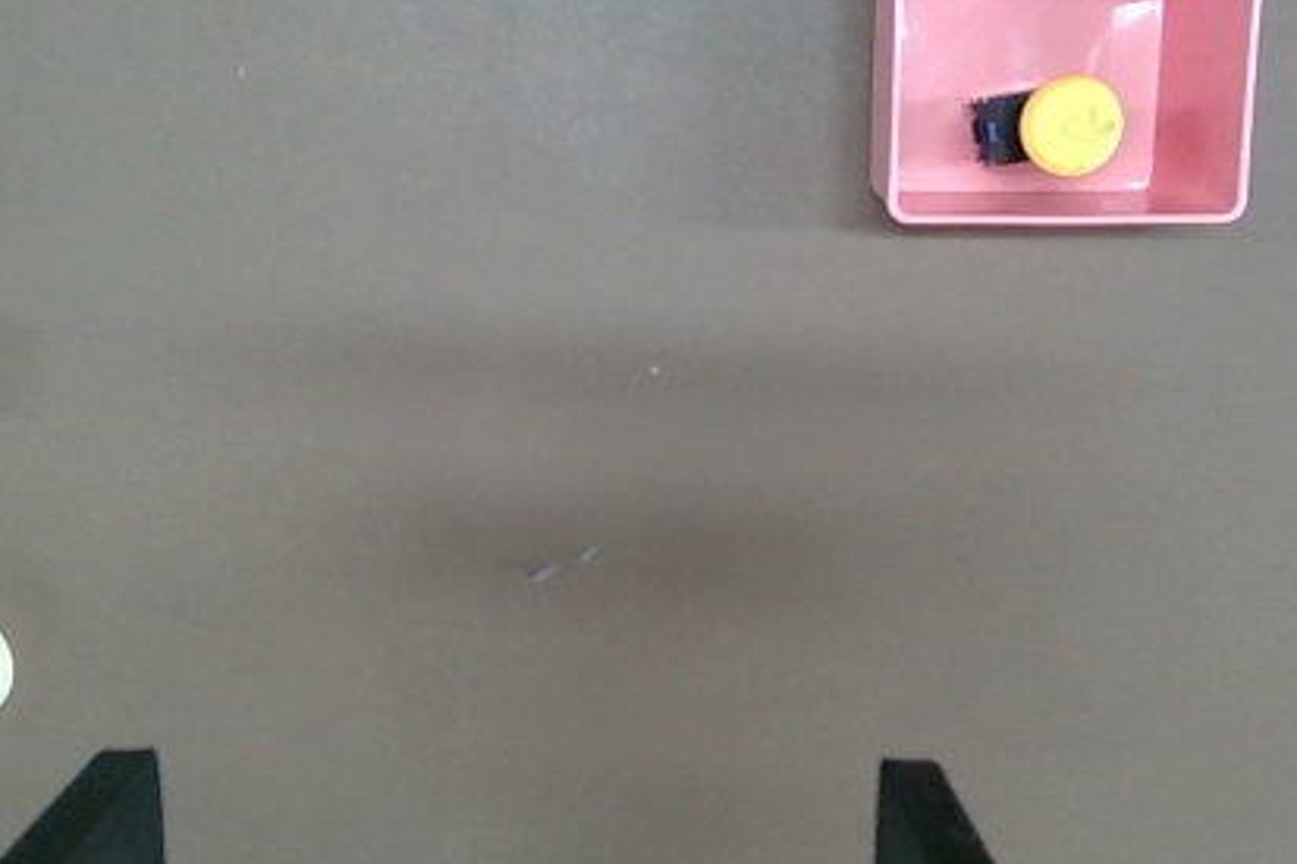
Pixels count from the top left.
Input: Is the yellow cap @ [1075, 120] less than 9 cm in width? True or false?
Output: true
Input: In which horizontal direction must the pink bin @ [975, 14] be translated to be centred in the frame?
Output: left
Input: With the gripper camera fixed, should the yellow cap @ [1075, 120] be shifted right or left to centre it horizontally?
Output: left
